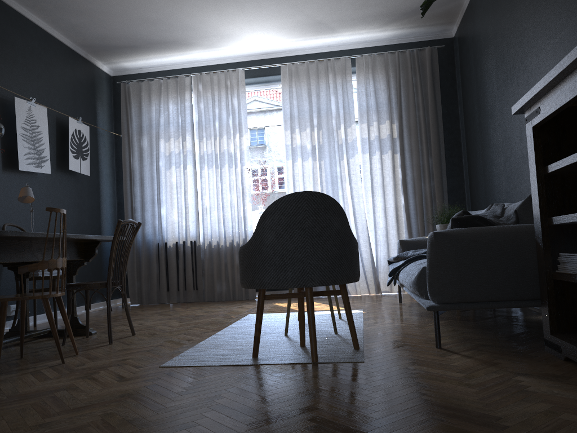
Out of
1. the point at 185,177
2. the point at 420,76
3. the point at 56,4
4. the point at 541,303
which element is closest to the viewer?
the point at 541,303

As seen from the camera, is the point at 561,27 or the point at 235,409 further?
the point at 561,27

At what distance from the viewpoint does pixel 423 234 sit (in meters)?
5.61

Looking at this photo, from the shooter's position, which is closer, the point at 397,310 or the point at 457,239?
the point at 457,239

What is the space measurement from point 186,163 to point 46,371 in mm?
3877

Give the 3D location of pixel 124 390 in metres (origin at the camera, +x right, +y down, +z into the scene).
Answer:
(-0.67, 0.68, 2.04)

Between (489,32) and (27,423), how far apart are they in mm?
4470

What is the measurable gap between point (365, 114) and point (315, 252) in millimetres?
3784

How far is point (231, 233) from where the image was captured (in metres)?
5.98

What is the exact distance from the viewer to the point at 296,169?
5.86m

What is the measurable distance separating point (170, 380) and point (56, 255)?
1695 mm

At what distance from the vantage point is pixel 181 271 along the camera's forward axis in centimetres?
604

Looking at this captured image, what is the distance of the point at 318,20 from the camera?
5377 millimetres

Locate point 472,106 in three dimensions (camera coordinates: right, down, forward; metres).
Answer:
(1.92, -1.22, 5.20)

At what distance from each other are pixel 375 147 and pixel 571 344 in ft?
13.0

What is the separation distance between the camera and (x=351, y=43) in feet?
19.8

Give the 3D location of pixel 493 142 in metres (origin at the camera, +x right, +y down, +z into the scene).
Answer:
(1.85, -0.74, 4.49)

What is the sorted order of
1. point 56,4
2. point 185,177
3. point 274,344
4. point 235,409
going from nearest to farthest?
point 235,409
point 274,344
point 56,4
point 185,177

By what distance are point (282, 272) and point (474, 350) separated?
1.01m

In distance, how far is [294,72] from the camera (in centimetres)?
597

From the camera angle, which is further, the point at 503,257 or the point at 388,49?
the point at 388,49

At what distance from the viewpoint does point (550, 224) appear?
224 cm

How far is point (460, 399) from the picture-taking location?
1.68m
